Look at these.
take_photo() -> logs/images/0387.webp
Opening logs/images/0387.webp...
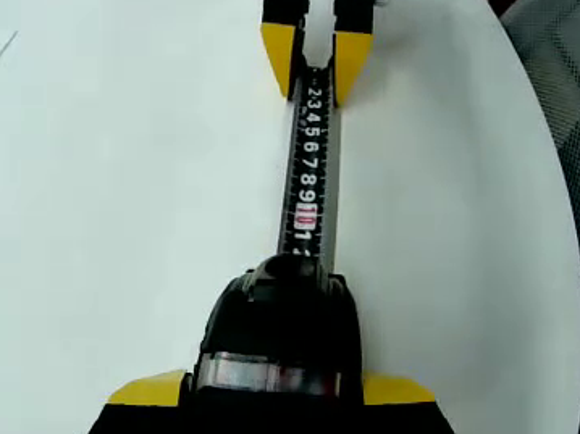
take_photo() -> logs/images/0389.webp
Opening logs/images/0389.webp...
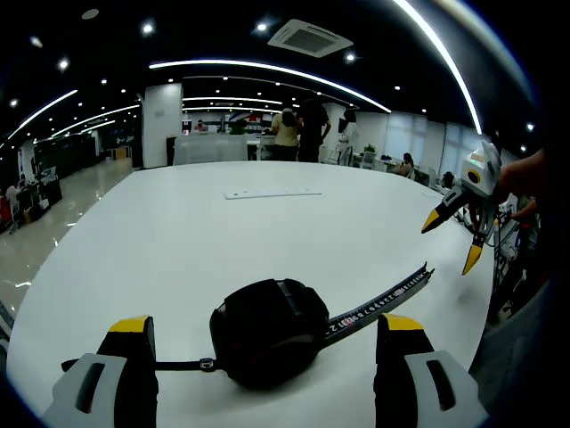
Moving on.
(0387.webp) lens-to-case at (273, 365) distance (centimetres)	7.8
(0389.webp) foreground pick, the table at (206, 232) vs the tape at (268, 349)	tape
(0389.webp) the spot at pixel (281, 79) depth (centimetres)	473.1
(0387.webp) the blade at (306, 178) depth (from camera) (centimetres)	18.6
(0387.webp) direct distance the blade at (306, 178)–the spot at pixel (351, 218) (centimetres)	3.3
